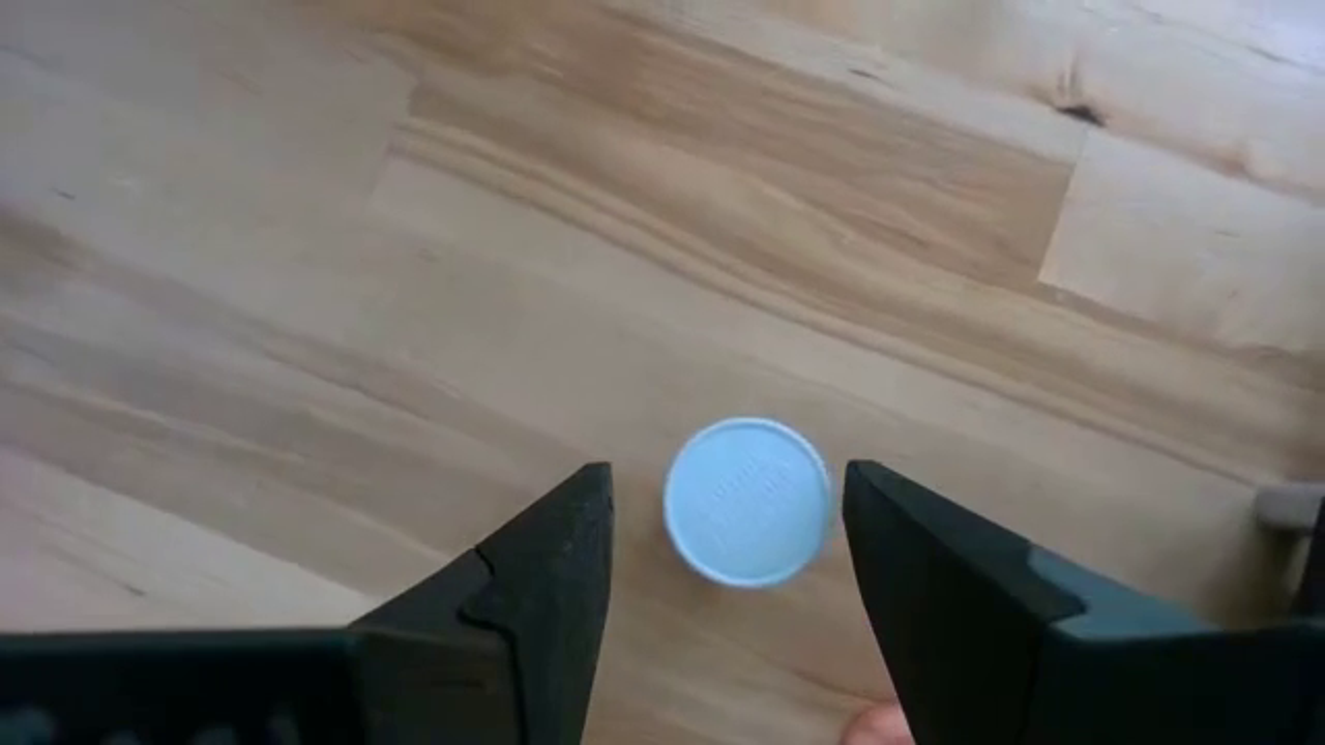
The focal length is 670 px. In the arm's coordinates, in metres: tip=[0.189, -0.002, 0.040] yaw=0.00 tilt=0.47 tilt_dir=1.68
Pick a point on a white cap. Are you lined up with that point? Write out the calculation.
White cap: at (748, 497)
Going straight down, the gripper lands at: (740, 485)
Gap right in the image: about 0.001 m
Gap up in the image: about -0.001 m
Image right, in the arm's axes = (cos(yaw), sin(yaw)) = (cos(0.00), sin(0.00)) = (1.000, 0.000)
Image up, in the arm's axes = (-sin(yaw), cos(yaw)) = (0.000, 1.000)
Move = gap right * image right + gap up * image up = 0.001 * (1.000, 0.000) + (-0.001) * (0.000, 1.000) = (0.001, -0.001) m
New position = tip + move = (0.189, -0.002) + (0.001, -0.001) = (0.190, -0.003) m
Distance to move = sqrt(0.001^2 + (-0.001)^2) = 0.001 m
Lined up (within 0.02 m)? 0.001 < 0.02, so yes
